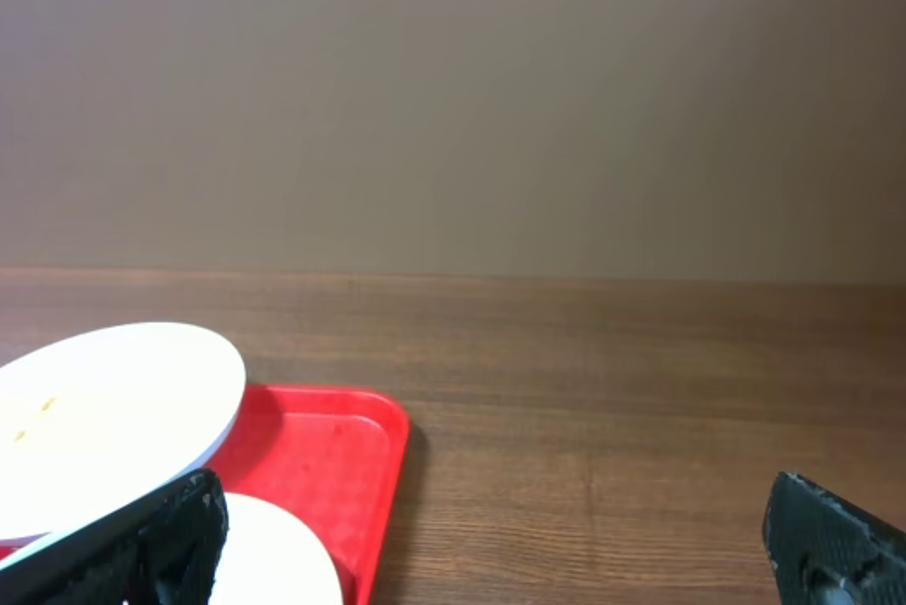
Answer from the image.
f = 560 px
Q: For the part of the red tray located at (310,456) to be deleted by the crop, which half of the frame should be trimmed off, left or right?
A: Left
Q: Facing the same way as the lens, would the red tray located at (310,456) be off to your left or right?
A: Left
